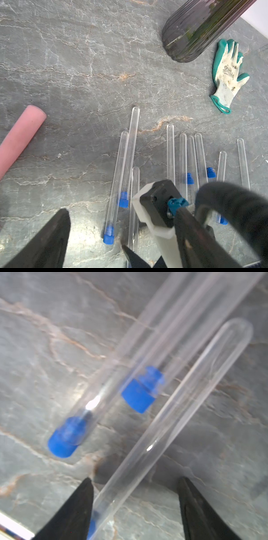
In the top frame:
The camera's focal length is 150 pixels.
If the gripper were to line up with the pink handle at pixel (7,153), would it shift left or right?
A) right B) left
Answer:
B
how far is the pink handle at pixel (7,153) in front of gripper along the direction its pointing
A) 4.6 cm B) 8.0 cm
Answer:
B
